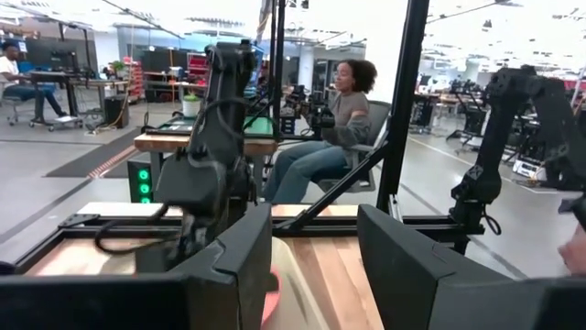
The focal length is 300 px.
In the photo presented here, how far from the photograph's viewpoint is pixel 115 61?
4.91 meters

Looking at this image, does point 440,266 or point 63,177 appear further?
point 63,177

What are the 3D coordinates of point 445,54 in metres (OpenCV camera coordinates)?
(2.448, -1.831, 4.785)

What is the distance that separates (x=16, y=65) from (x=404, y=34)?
6.09 metres

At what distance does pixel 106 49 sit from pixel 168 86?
118.5 centimetres

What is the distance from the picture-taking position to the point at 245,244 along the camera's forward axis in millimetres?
73

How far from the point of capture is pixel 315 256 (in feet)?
2.09

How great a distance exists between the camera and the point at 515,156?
4.13 metres

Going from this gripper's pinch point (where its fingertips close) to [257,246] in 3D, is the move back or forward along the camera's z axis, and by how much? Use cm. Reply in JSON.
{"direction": "back", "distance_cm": 3.2}

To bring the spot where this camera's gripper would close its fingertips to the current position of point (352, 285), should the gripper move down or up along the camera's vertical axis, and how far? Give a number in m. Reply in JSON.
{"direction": "down", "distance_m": 0.203}

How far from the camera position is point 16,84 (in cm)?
455.3

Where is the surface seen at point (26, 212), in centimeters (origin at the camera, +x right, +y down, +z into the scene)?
(-217.0, 36.3, 236.7)

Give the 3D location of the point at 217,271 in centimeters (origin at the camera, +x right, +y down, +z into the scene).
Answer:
(-1.6, 2.1, 6.0)

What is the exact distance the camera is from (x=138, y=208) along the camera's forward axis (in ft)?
2.50

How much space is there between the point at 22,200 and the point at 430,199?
12.325 ft

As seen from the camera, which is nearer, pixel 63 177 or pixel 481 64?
pixel 63 177

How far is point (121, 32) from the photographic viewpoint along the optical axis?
16.129 feet

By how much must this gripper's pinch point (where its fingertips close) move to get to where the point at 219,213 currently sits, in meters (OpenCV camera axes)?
(-0.120, 0.047, 0.320)

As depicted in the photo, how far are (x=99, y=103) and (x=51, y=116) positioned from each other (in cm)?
77.9

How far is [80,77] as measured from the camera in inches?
189.05

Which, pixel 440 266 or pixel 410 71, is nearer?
pixel 440 266

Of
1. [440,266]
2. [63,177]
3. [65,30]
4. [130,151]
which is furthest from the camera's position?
[65,30]

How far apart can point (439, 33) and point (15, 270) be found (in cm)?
552.3

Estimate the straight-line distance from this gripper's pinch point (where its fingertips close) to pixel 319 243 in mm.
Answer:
601

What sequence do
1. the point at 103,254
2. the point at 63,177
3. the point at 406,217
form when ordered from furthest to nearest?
the point at 63,177 → the point at 406,217 → the point at 103,254

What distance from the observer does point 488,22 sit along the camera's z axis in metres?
4.58

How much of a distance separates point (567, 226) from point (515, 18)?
3.46 meters
